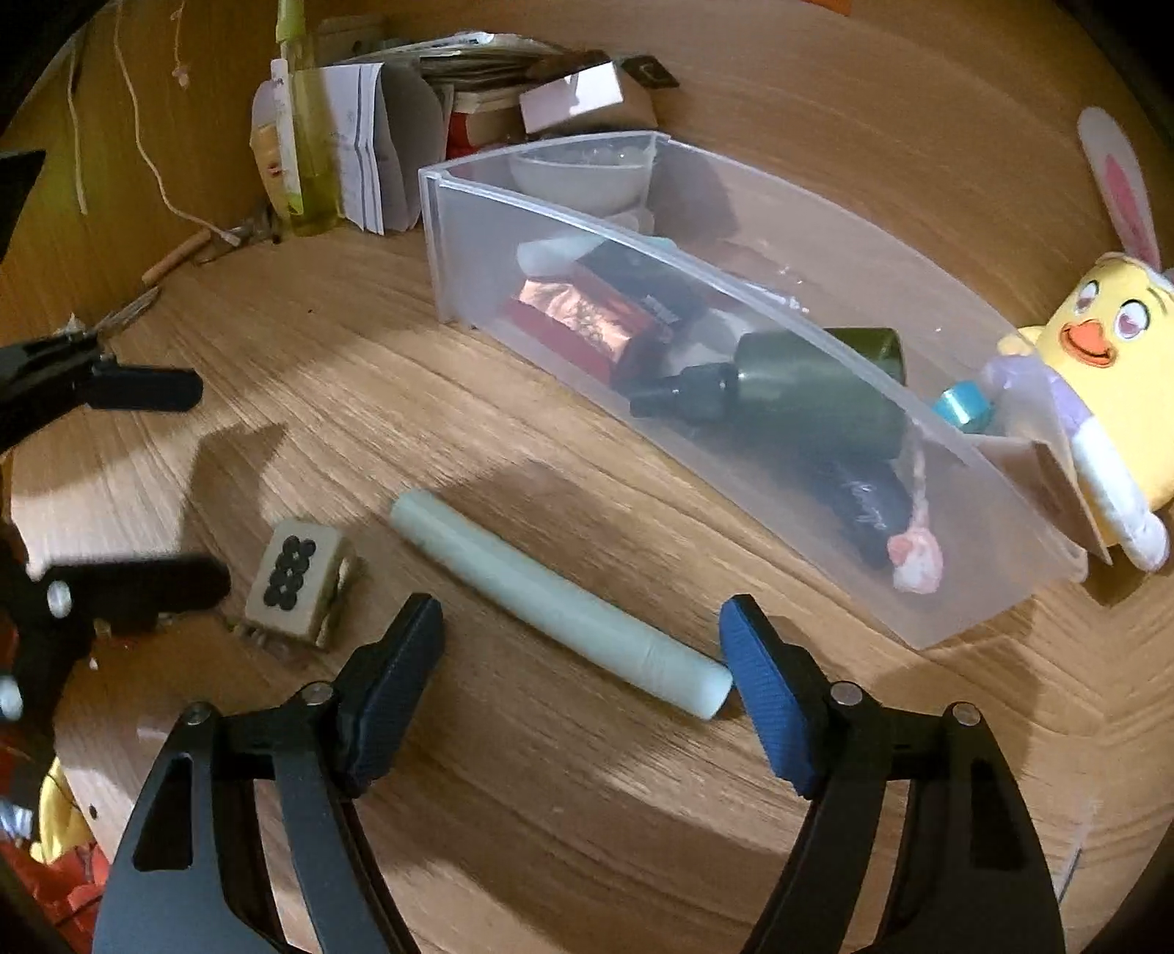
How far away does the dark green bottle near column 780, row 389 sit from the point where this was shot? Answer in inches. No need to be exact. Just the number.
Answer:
4
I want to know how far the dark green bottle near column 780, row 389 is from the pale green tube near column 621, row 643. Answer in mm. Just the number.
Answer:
77
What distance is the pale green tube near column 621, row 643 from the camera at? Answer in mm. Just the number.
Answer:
110
